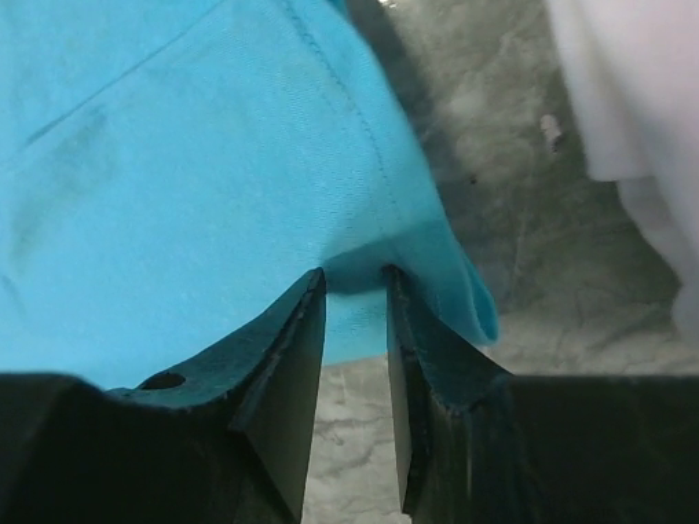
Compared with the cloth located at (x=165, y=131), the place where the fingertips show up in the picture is lower.
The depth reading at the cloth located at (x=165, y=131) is 159 millimetres.
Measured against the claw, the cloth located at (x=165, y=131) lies left.
